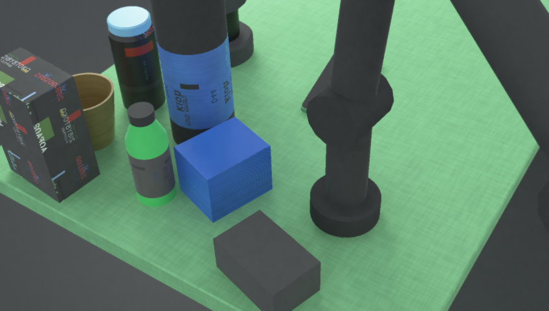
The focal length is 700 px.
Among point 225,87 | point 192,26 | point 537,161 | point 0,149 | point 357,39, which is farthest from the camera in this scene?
point 537,161

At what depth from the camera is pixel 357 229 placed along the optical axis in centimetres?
80.8

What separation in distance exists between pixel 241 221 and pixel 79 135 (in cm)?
23.6

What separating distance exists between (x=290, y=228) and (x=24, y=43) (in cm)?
199.3

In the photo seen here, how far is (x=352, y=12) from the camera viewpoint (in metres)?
0.633

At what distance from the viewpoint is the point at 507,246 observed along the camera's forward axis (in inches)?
69.52

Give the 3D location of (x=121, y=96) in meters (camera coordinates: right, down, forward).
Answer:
(-0.226, -0.088, 1.037)

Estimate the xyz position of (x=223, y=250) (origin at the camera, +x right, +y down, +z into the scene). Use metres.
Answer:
(-0.054, 0.102, 0.752)

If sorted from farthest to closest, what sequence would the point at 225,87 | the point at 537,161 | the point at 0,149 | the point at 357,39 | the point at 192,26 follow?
the point at 537,161 → the point at 0,149 → the point at 225,87 → the point at 192,26 → the point at 357,39

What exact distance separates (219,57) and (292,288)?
302 millimetres

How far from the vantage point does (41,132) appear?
2.636 feet

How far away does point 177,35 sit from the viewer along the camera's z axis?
2.685 ft

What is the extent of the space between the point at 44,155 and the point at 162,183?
0.140 metres

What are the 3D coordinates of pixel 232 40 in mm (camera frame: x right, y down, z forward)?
(-64, -176, 1074)

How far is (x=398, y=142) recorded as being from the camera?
94.2 centimetres

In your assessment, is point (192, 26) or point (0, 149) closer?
point (192, 26)

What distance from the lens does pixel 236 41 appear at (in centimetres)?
107.4

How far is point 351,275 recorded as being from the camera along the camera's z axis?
0.779m

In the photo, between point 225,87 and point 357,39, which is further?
point 225,87

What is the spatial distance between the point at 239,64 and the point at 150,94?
167mm

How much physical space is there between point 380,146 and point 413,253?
184mm

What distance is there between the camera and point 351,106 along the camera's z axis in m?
0.697

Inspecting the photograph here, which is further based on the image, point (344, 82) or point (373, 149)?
point (373, 149)
